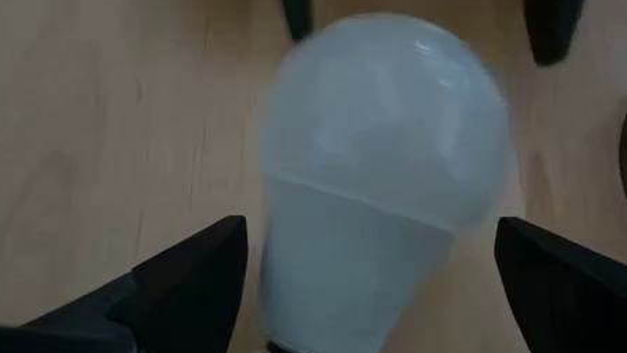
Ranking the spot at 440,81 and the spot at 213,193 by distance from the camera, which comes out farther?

Probably the spot at 213,193.

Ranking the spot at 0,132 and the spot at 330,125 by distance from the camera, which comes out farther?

Probably the spot at 0,132.

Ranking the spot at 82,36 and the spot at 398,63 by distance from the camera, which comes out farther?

Probably the spot at 82,36.

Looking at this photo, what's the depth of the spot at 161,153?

Approximately 133mm.

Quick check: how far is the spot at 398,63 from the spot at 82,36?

Just about 114mm.

